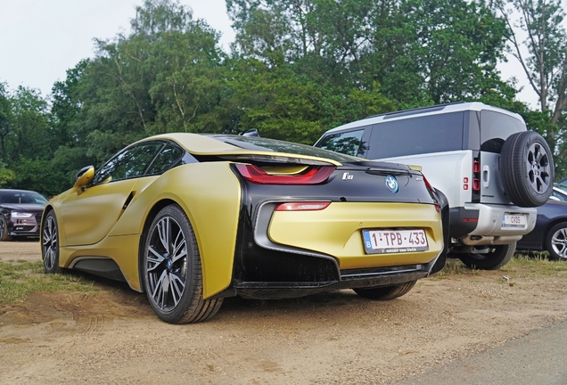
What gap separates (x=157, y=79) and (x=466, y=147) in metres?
34.7

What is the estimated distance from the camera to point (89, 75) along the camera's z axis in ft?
144

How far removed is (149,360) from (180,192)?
3.85 feet

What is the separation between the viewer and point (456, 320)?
404 centimetres

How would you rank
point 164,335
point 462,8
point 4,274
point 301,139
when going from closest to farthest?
point 164,335 → point 4,274 → point 301,139 → point 462,8

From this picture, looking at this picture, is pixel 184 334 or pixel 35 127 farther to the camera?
pixel 35 127

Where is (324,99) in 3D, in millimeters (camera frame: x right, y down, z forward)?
(2039, -4582, 28359)

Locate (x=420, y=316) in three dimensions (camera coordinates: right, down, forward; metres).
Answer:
(0.99, 0.90, 4.16)

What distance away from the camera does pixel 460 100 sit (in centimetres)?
3031

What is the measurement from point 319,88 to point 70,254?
992 inches

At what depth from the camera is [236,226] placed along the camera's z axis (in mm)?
3348

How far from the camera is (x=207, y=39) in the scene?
44.5 m

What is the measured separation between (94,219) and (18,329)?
1.60 metres

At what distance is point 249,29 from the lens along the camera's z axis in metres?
40.8

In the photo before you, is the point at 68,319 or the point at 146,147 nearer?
the point at 68,319

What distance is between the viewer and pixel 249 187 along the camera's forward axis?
3.39 meters

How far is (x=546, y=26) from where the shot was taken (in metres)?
36.7

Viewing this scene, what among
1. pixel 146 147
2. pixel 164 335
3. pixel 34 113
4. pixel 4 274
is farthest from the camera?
pixel 34 113

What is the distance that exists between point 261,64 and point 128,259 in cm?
2821

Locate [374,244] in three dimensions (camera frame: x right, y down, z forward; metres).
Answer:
(0.58, 0.33, 3.65)

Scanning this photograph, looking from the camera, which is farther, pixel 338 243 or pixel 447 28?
pixel 447 28

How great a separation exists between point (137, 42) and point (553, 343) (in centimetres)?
4200

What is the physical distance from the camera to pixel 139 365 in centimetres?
288
